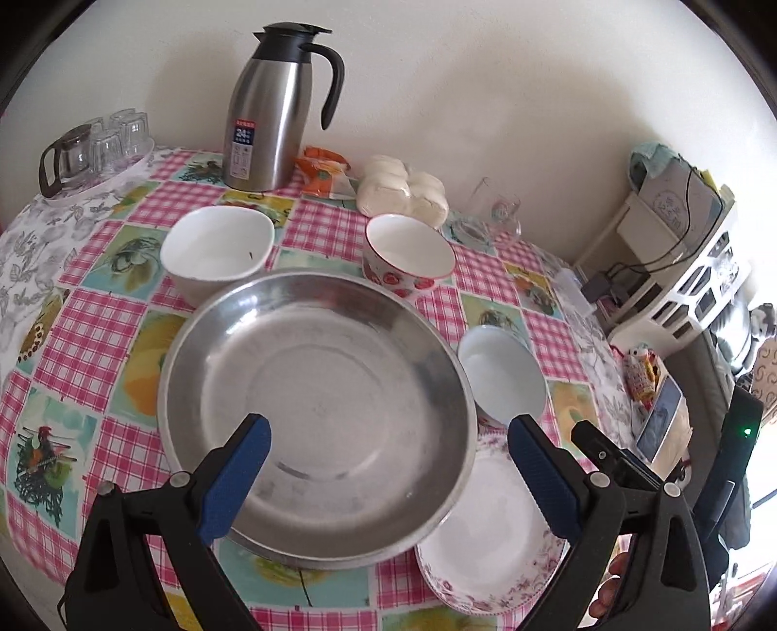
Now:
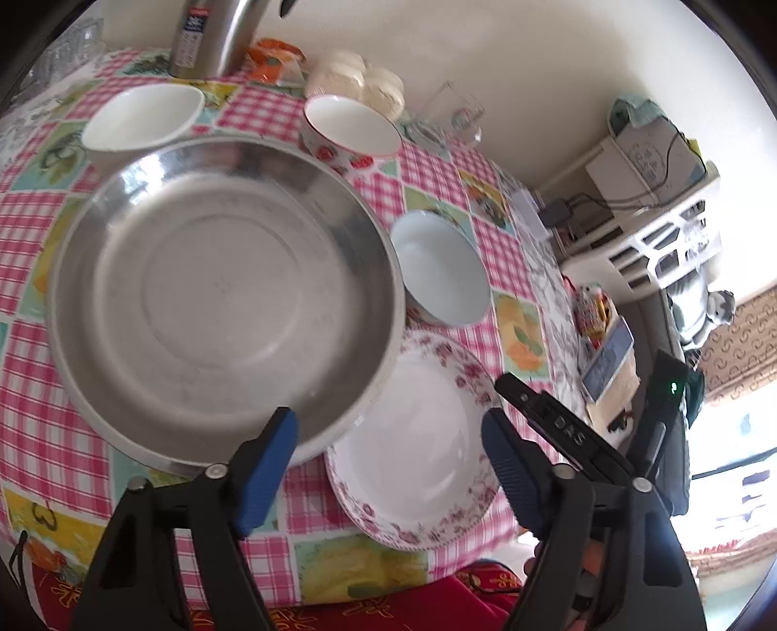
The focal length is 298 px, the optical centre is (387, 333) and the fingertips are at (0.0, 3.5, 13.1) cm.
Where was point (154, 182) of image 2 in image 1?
[245, 313]
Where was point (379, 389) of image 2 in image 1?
[461, 492]
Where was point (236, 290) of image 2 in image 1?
[331, 412]
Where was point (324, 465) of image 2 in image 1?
[414, 552]
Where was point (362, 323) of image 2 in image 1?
[441, 437]
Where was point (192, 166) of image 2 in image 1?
[276, 298]
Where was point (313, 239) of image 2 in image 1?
[394, 366]
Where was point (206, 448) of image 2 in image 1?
[318, 545]
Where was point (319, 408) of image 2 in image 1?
[411, 510]
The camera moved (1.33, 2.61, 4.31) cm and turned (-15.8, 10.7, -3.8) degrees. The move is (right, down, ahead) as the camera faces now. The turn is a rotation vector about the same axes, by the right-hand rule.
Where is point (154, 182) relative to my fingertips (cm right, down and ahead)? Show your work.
In image 1: (245, 313)
Lens distortion: too large to triangulate
Depth ≈ 14.4 cm
Right of the camera ≈ -16.8 cm
Down from the camera ≈ -10.9 cm
From the fingertips = (right, down, depth) − fingertips = (-16.8, -10.9, 14.4) − (0.0, 3.5, 13.1) = (-16.8, -14.4, 1.3) cm
Between the fingers? no
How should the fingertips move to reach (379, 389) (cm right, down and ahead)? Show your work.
In image 1: (461, 492)
Lens distortion: too large to triangulate
Depth ≈ 16.8 cm
Right of the camera = (x − centre x) × depth / focal length = (379 − 387) × 16.8 / 298 = -0.5 cm
Down from the camera = (y − centre y) × depth / focal length = (389 − 333) × 16.8 / 298 = 3.2 cm
From the fingertips = (right, down, depth) − fingertips = (-0.5, 3.2, 16.8) − (0.0, 3.5, 13.1) = (-0.5, -0.3, 3.7) cm
Between the fingers? no
